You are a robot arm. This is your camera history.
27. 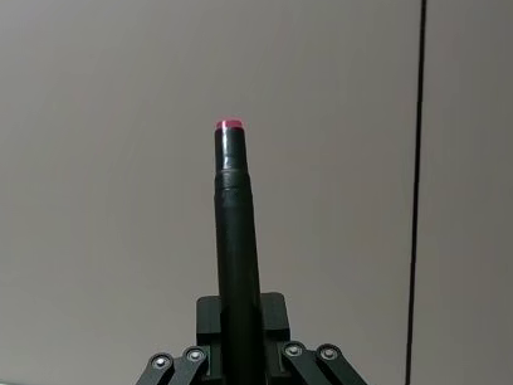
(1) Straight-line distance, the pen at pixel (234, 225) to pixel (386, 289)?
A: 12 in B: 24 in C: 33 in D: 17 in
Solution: A
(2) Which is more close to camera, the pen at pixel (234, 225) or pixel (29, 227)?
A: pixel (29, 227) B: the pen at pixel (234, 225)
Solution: B
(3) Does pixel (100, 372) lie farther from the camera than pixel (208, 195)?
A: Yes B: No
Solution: A
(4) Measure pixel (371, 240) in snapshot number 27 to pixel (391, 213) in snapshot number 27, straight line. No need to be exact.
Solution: 1 in
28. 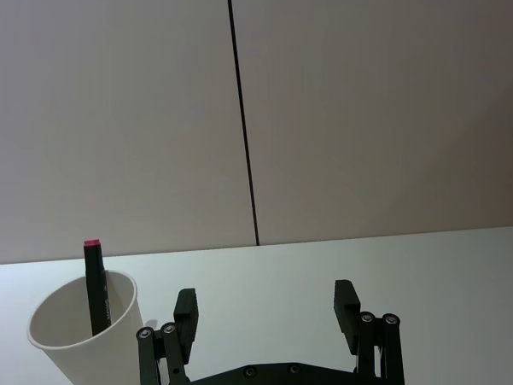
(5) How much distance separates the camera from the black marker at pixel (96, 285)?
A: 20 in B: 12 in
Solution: B
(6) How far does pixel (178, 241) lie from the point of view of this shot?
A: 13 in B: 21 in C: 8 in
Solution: B
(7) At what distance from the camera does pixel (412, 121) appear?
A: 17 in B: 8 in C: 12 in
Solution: A
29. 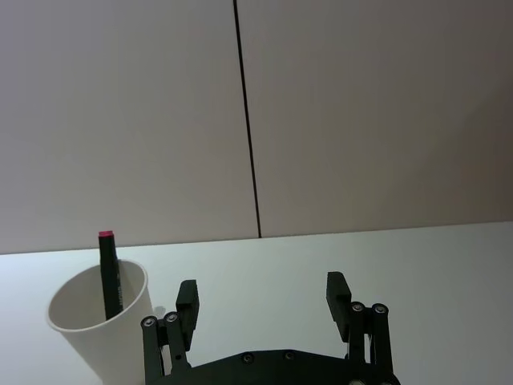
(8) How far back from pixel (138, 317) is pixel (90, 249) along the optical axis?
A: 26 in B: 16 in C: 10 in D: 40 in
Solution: C
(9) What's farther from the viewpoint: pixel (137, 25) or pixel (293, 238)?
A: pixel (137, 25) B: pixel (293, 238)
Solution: B
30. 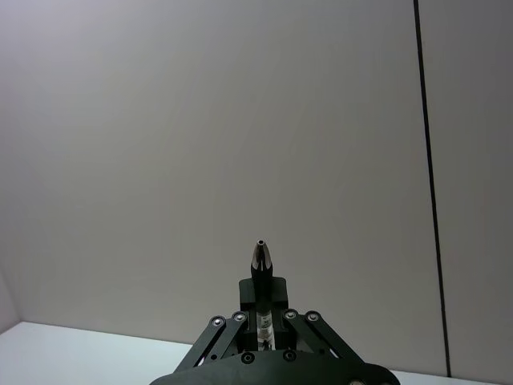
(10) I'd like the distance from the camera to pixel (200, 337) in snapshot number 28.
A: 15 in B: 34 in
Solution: A
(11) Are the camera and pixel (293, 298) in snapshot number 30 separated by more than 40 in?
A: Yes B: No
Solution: B
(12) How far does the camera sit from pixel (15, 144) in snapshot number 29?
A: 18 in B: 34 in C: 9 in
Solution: A
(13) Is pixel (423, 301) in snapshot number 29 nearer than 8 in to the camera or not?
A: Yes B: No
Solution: B
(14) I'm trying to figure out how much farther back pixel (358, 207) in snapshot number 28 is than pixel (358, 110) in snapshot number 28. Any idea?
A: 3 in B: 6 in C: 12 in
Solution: A
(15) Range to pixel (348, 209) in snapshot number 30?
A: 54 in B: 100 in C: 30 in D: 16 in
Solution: D
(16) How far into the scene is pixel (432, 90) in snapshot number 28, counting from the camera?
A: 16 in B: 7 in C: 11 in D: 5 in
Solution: A
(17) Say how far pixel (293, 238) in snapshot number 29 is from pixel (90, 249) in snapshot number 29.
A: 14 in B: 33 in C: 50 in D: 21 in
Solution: A
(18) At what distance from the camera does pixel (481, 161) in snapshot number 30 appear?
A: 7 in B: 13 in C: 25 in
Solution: B
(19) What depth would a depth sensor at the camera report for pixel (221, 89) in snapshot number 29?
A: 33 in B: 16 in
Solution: B
